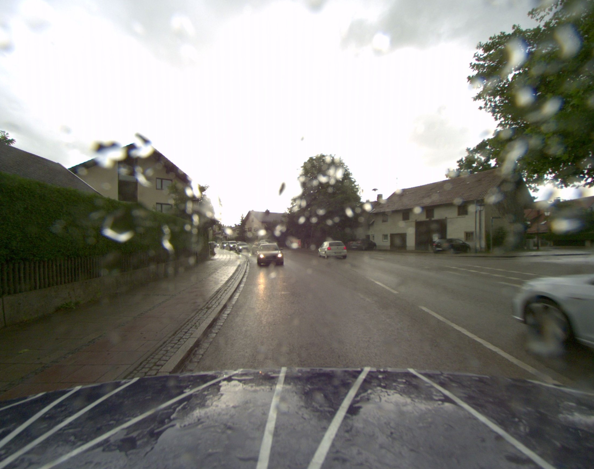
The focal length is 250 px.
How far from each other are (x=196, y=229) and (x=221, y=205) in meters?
5.27

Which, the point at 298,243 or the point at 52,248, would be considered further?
the point at 298,243

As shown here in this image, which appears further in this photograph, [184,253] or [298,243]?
[298,243]

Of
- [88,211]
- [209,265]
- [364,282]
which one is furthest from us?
[209,265]

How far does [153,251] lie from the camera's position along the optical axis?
29.5 feet

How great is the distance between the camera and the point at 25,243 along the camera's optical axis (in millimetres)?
4107

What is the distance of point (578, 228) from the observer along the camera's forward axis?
120 feet

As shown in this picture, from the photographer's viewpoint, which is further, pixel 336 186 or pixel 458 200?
pixel 336 186

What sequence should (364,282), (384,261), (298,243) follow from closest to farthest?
(364,282) < (384,261) < (298,243)

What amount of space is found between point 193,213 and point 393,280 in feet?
41.6

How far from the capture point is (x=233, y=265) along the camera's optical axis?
1590 centimetres

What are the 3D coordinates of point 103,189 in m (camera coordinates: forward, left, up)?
(23.96, 19.50, 4.50)

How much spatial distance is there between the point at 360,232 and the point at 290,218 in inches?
444

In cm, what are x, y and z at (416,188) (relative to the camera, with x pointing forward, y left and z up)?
(3601, -1677, 637)

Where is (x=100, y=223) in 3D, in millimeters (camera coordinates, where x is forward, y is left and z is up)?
(6068, 5038, 277)

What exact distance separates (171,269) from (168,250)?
889 mm

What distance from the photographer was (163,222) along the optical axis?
1020cm

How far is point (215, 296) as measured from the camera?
6.97 meters

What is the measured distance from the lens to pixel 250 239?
62.6m

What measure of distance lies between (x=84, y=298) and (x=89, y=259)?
2.95 feet

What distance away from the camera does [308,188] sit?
3805 centimetres

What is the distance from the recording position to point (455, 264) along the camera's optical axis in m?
14.6

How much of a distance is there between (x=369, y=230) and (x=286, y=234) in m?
17.7
